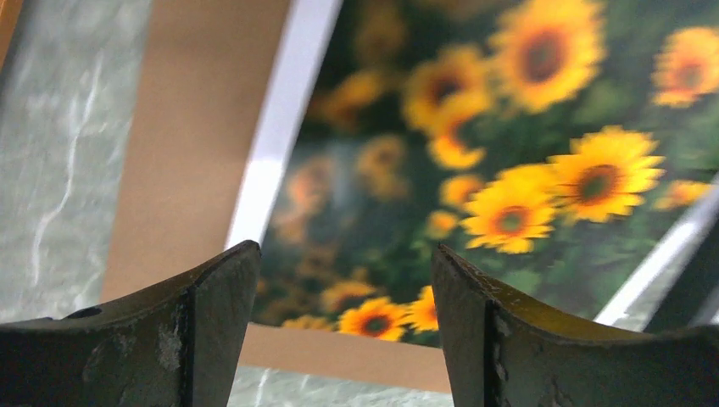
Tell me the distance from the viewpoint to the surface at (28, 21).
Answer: 0.14 metres
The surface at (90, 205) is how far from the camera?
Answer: 0.18 metres
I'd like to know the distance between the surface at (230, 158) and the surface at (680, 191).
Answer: 0.28 metres
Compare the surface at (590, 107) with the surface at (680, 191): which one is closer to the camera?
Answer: the surface at (590, 107)
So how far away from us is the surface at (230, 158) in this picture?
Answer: 0.18 metres
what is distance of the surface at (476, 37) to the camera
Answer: 0.17 metres
